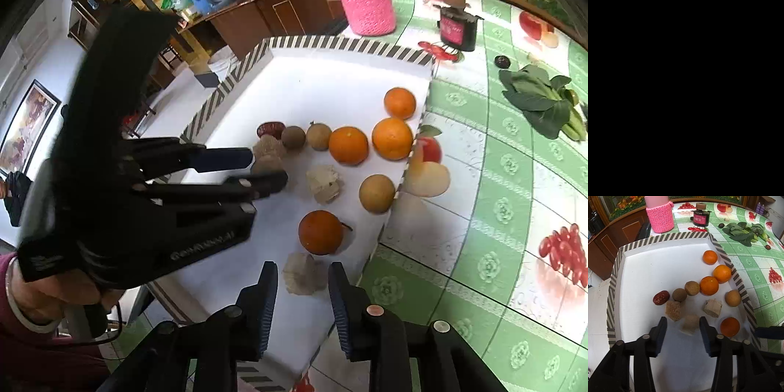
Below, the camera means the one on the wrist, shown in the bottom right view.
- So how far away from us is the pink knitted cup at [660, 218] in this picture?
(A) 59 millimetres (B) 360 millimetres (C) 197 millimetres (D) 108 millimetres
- (C) 197 millimetres
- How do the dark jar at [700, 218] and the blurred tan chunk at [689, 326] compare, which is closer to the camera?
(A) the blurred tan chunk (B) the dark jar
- (A) the blurred tan chunk
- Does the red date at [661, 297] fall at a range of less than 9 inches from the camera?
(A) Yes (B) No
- (A) Yes
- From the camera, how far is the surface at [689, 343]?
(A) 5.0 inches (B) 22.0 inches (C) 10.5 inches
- (A) 5.0 inches
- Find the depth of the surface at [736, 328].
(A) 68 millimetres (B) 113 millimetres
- (B) 113 millimetres
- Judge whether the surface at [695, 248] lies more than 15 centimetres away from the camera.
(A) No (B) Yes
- (B) Yes
